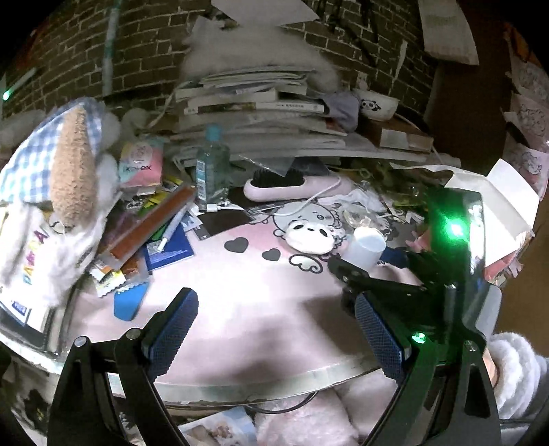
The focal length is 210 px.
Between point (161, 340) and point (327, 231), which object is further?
point (327, 231)

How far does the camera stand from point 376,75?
1.730ft

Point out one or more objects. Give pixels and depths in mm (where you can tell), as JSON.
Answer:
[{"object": "plush toy", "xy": [69, 165]}, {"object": "bottle", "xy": [211, 168], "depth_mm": 268}, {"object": "panda bowl", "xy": [377, 103], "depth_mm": 338}]

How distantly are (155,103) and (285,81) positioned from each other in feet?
1.464

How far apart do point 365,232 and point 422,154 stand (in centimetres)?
34.2

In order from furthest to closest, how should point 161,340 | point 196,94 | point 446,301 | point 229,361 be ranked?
point 196,94
point 229,361
point 446,301
point 161,340

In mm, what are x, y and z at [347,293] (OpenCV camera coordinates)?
(69, 56, 185)

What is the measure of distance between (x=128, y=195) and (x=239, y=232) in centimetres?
17.4

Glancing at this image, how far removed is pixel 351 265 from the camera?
193mm

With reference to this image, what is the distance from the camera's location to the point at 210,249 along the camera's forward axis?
23.8cm

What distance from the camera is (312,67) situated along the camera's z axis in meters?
0.375

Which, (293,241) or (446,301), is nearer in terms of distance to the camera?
(446,301)

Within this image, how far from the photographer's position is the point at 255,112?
1.062ft

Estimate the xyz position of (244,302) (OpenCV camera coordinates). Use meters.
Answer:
(-0.029, 0.066, 0.194)

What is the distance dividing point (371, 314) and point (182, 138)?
0.370 m

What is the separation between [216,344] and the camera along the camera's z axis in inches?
6.22

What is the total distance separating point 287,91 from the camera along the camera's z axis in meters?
0.353

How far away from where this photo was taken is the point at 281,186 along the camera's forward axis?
12.21 inches
